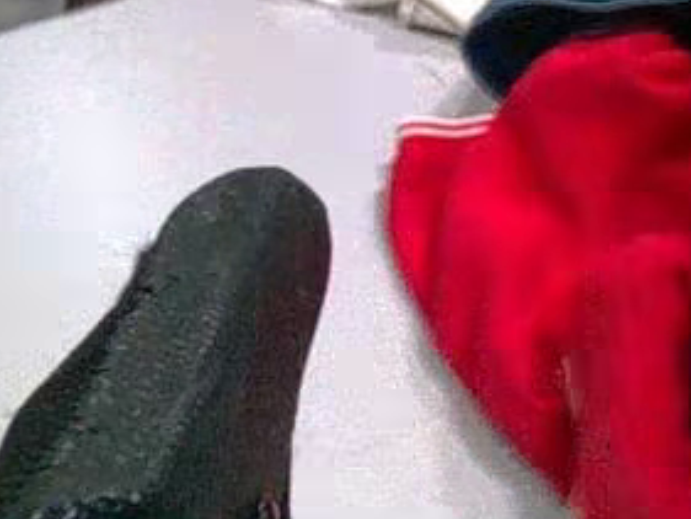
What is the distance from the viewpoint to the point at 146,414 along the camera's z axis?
0.218ft

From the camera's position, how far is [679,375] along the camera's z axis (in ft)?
0.698

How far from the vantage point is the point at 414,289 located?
0.338 metres

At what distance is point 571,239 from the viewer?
0.962ft

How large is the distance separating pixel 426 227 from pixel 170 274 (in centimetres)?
27.3

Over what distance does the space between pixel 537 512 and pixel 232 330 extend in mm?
209

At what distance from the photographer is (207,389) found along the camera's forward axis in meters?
0.069

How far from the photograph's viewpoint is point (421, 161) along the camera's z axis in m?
0.376

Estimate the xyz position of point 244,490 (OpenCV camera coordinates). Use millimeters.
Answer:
(-7, 17, 76)

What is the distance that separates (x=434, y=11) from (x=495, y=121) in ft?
0.597

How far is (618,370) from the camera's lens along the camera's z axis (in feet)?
0.704

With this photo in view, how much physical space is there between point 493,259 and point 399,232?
2.44 inches

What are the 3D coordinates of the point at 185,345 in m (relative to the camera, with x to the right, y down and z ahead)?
(-0.011, 0.006, 0.071)

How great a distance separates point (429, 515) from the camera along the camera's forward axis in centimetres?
27.4

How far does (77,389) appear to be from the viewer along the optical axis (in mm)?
70

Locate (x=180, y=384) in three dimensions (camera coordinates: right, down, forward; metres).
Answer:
(-0.011, 0.008, 0.068)
